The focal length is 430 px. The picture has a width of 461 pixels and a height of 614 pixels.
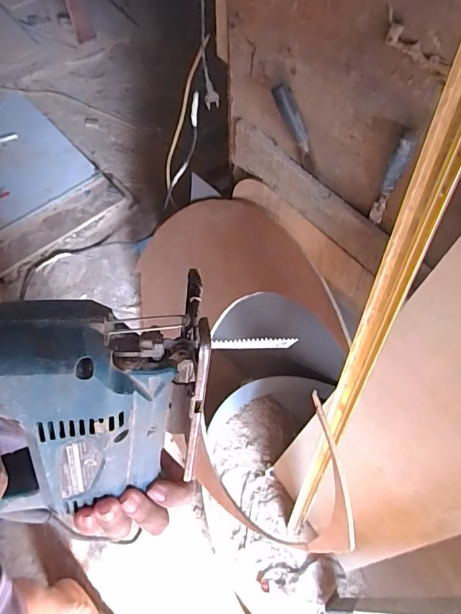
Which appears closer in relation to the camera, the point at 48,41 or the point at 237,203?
the point at 237,203

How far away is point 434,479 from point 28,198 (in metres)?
1.61

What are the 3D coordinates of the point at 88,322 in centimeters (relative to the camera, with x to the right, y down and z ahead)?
(-7.9, 0.9, 23.8)

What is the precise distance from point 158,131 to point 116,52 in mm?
741

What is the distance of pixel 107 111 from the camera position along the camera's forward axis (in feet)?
6.40

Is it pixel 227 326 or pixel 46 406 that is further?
pixel 227 326

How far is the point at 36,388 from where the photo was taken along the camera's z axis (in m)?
0.22

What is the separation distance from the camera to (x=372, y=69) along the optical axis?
559 mm

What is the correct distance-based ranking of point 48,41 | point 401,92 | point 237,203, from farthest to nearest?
point 48,41 → point 237,203 → point 401,92

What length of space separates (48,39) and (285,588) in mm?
2558

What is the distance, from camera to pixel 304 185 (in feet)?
2.58

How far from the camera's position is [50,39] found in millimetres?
2156

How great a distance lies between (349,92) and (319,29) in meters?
0.09

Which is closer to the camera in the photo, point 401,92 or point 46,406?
point 46,406

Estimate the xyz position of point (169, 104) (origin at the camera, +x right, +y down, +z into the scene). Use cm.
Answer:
(-28.4, -93.4, 196.8)

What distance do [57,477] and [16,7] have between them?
2.79 metres

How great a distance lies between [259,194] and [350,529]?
668 mm

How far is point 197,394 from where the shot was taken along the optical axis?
0.24 meters

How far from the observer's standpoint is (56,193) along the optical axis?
165.7cm

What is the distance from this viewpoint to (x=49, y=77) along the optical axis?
80.56 inches

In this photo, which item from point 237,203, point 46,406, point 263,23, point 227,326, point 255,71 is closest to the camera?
point 46,406

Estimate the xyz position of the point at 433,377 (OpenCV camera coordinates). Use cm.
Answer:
(30.0, 10.4, 62.9)

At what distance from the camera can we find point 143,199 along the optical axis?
166.8 centimetres
